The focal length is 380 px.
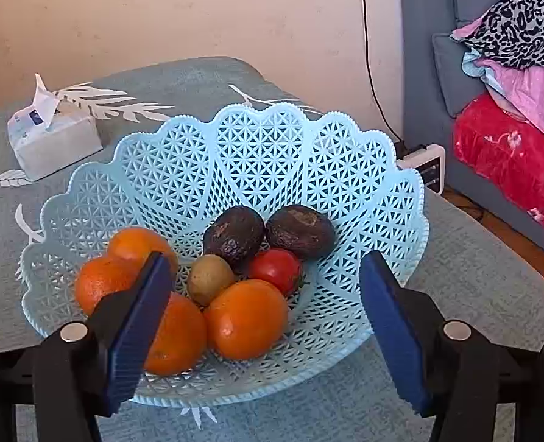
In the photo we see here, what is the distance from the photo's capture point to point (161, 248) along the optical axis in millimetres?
202

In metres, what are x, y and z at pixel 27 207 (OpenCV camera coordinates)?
(-0.224, -0.005, 0.293)

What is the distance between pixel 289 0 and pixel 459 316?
4.077 ft

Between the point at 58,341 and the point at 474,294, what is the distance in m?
0.186

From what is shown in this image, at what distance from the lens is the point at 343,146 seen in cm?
23.3

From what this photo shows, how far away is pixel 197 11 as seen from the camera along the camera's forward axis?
3.396 ft

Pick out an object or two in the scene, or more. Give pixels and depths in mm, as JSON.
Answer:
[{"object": "kiwi", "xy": [211, 279], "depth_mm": 183}, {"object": "small tomato", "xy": [275, 270], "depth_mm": 188}]

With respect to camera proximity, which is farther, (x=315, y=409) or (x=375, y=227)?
(x=375, y=227)

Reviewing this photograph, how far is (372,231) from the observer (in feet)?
0.657

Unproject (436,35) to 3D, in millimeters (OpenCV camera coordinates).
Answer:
(642, -686, 1209)

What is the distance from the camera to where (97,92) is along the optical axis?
48.8 cm

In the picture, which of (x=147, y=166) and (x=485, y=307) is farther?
(x=147, y=166)

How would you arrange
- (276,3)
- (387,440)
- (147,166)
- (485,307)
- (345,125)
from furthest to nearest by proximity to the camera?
(276,3)
(147,166)
(345,125)
(485,307)
(387,440)

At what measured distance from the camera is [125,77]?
508 mm

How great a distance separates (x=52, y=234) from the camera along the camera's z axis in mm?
196

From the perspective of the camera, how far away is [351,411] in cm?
14.6

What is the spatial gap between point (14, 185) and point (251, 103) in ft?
0.938

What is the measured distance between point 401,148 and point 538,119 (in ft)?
2.405
